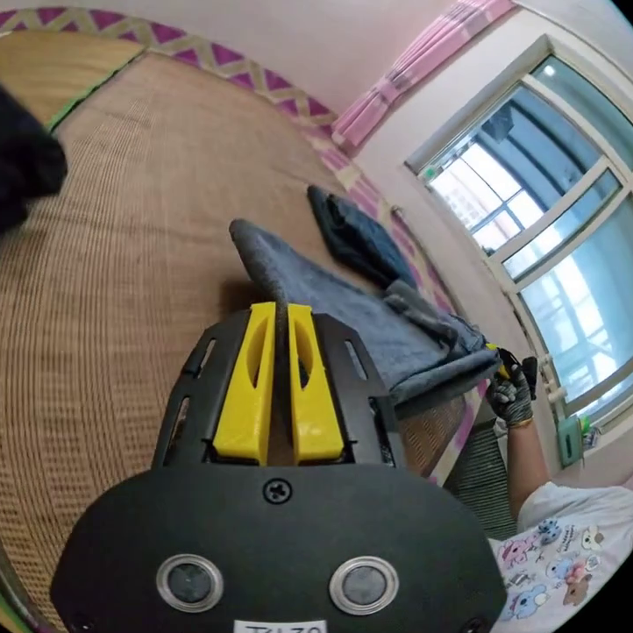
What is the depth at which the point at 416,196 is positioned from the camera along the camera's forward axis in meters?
1.533

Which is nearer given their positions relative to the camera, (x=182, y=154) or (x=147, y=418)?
(x=147, y=418)

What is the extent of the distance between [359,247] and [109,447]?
1.949 ft

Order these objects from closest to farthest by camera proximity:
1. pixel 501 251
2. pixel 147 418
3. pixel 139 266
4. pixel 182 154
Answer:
pixel 147 418 < pixel 139 266 < pixel 182 154 < pixel 501 251

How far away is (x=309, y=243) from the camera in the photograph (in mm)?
525

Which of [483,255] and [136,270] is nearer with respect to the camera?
[136,270]

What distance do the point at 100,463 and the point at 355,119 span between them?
2265 mm

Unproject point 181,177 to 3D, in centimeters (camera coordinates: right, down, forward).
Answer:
(-23.8, -25.1, 35.7)

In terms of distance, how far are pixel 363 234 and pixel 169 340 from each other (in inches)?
19.58

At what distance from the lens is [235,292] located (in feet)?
1.050

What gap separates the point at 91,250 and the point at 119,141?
0.284 m

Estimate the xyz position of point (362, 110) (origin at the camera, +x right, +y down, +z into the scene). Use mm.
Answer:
(417, -1597, 1525)

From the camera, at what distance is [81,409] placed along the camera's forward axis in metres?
0.136

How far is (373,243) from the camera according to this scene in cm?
60.5

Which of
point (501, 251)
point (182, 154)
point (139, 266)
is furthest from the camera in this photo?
point (501, 251)

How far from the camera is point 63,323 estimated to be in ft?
0.493

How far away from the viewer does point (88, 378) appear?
15.2 cm

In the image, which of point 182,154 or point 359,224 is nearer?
point 182,154

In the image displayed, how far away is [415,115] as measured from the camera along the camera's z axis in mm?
1428

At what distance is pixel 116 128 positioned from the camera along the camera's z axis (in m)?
0.289

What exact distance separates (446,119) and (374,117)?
57.1 cm

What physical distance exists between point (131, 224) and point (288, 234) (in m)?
0.301

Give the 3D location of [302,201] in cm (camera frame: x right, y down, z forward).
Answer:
(-3.2, -31.6, 63.2)
